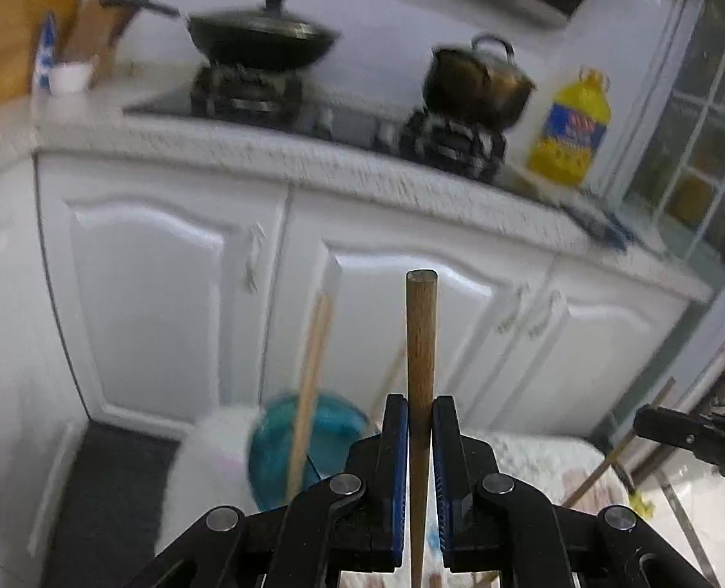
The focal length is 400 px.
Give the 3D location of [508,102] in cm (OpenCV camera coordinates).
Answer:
(27.5, -38.4, 68.0)

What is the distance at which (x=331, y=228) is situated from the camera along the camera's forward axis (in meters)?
0.569

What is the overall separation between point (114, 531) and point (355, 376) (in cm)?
65.5

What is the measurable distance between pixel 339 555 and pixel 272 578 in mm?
16

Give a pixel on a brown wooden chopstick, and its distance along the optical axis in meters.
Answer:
(420,409), 0.111 meters

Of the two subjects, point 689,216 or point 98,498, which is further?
point 689,216

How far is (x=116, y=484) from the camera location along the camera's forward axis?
71.4 cm

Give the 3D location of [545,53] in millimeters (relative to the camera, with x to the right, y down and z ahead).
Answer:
(489, -695, 885)

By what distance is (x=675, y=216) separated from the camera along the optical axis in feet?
2.696

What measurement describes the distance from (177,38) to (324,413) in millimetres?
1055

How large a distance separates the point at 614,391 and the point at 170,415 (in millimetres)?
1087

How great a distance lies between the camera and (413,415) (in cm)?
11.2

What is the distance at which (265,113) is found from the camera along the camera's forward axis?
0.627 metres

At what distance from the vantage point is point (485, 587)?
1.005 feet

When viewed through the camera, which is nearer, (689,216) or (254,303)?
(254,303)

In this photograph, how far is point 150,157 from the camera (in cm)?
46.3

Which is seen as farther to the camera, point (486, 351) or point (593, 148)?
point (593, 148)

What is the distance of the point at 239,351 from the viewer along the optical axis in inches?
27.13
